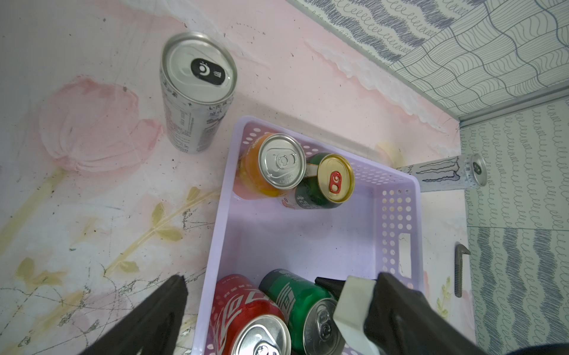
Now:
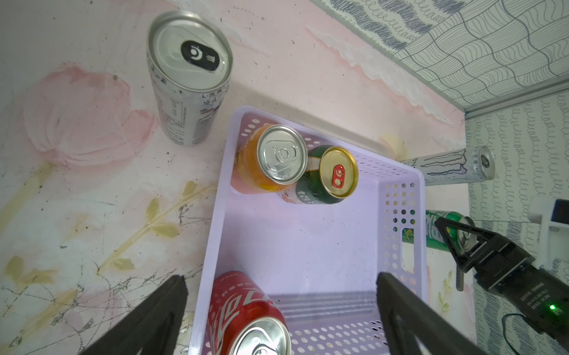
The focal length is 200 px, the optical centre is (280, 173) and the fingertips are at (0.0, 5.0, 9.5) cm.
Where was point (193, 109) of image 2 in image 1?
[200, 119]
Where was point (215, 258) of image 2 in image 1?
[217, 261]
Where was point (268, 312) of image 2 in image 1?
[269, 310]
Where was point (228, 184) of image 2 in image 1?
[230, 189]
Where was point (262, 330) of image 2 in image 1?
[263, 327]
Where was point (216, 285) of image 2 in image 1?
[218, 287]
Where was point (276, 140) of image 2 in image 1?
[276, 148]
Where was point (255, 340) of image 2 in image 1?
[257, 337]
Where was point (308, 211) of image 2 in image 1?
[307, 216]
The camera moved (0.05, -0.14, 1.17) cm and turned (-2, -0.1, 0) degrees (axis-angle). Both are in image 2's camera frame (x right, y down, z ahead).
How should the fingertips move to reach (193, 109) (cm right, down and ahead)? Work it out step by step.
Same point in image 1: (200, 119)
Lens distortion: small
Corrected for the turn = (200, 119) rotated by (2, 0.1, 0) degrees = (200, 111)
Disparity in x = 200 - 193 = 7 px, too small to triangulate
Depth by eye ~ 15.4 cm
Right of the camera ~ -6.7 cm
Down from the camera ~ -4.6 cm
From the fingertips = (right, down, depth) - fingertips = (-6.7, -4.6, 15.4) - (0.0, 5.0, 9.5) = (-6.7, -9.6, 5.9) cm
Between the fingers? no
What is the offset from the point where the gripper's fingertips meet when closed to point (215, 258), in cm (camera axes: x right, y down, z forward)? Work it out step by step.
Same point in image 1: (217, 261)
Lens distortion: small
Corrected for the turn = (217, 261) rotated by (2, 0.1, 0) degrees = (218, 253)
Disparity in y = 253 - 258 = -5 px, too small to triangulate
Depth by eye ~ 18.4 cm
Right of the camera ~ -6.0 cm
Down from the camera ~ 7.4 cm
From the fingertips = (right, down, depth) - fingertips = (-6.0, 7.4, 18.4) - (0.0, 5.0, 9.5) = (-6.0, 2.4, 8.9) cm
Between the fingers? no
